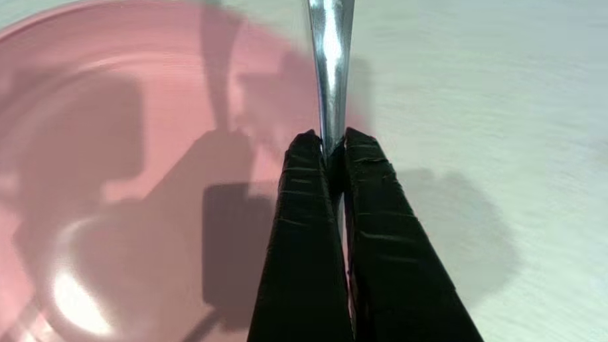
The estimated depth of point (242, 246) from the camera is 205 mm.
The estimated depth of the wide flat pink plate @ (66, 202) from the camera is 185 mm.
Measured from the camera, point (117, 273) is 189 mm away.
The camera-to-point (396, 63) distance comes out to 251 mm.
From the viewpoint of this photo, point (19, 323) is 175 mm away.
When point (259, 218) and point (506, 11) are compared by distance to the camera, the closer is point (259, 218).
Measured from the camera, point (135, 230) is 193 mm away.
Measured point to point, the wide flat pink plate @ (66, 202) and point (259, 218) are 86 mm apart.
